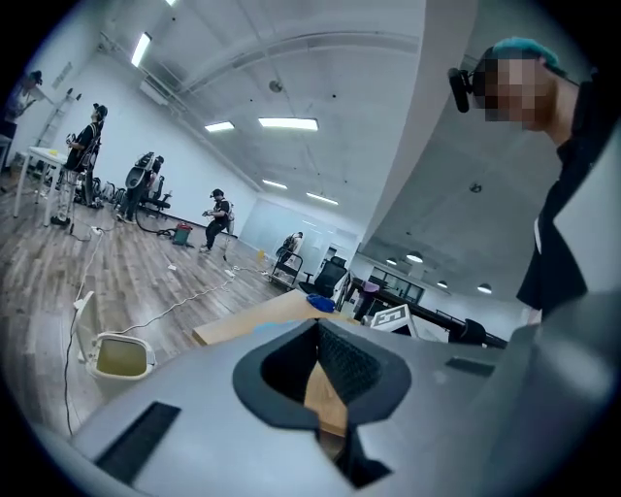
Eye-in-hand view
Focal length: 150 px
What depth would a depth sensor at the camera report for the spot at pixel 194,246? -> Around 2.85 meters.
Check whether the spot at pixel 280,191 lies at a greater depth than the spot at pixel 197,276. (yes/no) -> Yes.
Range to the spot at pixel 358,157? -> Around 3.31 meters.
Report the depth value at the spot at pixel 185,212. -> Around 4.17 meters.
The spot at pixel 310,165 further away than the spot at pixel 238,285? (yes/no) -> Yes.
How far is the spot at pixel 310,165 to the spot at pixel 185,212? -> Around 4.68 meters.
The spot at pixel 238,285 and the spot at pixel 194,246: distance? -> Around 1.71 meters.
